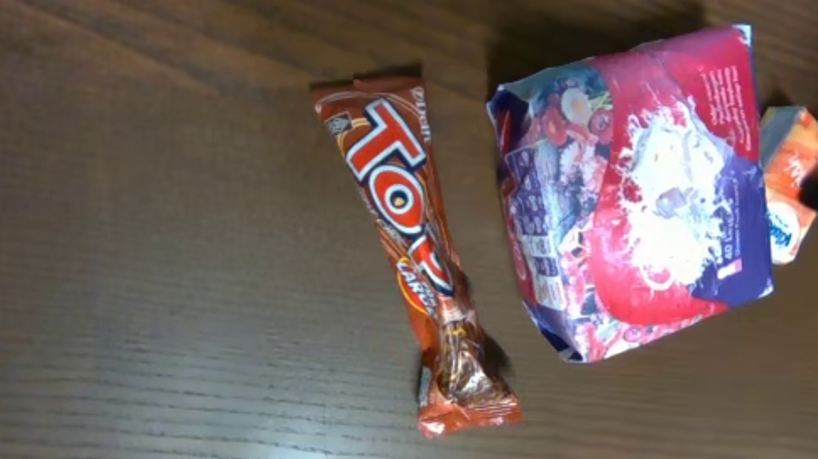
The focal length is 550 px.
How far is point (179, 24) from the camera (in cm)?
22.6
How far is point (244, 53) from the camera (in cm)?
23.5
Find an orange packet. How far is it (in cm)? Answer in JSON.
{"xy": [370, 110], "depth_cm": 23.4}
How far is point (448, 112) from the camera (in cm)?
26.6
